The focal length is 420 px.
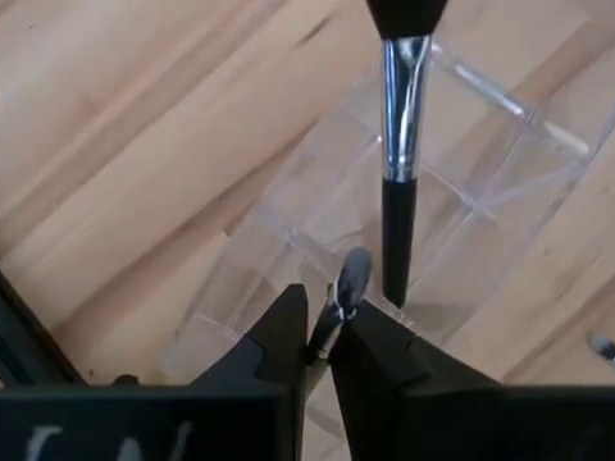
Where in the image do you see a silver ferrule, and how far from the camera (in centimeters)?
(400,141), 10.5 centimeters

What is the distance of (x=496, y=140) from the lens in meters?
0.208

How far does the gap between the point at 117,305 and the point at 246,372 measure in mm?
169

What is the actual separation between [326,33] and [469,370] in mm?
198

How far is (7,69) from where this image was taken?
223 mm

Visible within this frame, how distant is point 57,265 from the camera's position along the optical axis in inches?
8.23

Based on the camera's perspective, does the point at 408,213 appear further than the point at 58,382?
No

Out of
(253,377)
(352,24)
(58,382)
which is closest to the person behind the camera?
(253,377)

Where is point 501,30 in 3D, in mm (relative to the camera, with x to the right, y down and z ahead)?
(97, -101, 215)

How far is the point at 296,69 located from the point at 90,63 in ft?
0.376

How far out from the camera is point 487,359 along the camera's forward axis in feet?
0.644

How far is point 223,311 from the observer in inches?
7.99

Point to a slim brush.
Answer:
(345, 293)

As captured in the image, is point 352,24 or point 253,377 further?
point 352,24

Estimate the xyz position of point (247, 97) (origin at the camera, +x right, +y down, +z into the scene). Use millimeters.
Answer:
(-31, -69, 216)

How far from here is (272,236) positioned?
207 mm

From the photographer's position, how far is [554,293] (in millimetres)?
199

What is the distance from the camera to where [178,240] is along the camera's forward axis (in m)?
0.208

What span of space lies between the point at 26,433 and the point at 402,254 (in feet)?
0.354
